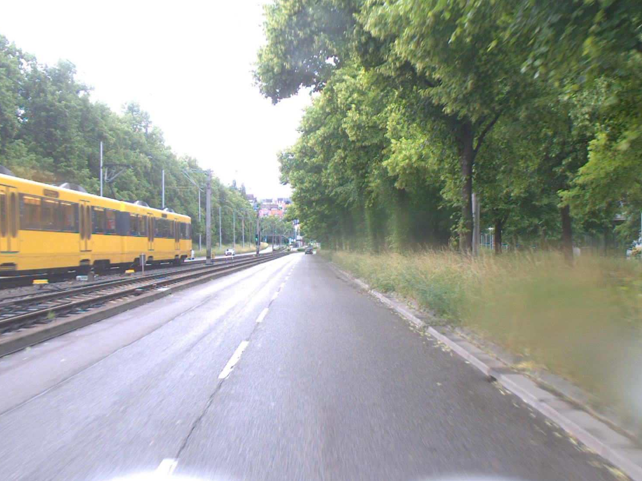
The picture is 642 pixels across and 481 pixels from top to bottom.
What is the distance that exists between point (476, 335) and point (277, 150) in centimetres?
3939

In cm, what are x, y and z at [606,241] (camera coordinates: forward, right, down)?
(6228, 2540, 7)

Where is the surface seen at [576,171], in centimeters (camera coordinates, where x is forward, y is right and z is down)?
(2429, 887, -227)

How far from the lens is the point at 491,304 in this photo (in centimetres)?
1122

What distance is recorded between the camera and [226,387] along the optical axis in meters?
7.48

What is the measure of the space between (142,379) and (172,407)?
57.8 inches

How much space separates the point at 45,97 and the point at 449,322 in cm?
5479

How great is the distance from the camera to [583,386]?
6.58 meters

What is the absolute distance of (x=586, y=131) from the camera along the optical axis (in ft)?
76.0

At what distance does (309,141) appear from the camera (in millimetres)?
28227

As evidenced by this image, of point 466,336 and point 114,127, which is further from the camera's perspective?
point 114,127

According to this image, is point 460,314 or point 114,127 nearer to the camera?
point 460,314

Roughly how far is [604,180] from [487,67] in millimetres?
10289

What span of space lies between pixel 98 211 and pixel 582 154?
66.9 feet

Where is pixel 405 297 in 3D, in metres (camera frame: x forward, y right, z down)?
(18.20, 2.20, 1.41)

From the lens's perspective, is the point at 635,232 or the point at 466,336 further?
the point at 635,232

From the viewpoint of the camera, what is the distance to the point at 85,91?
69060 millimetres

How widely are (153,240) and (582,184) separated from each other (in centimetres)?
2580

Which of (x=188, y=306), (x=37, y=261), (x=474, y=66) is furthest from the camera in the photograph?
(x=37, y=261)

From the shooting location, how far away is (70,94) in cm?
6223

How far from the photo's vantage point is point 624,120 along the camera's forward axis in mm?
20160

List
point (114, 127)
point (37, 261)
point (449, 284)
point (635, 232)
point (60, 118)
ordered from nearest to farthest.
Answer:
1. point (449, 284)
2. point (37, 261)
3. point (635, 232)
4. point (60, 118)
5. point (114, 127)

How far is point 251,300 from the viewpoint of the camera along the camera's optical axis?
1906 cm
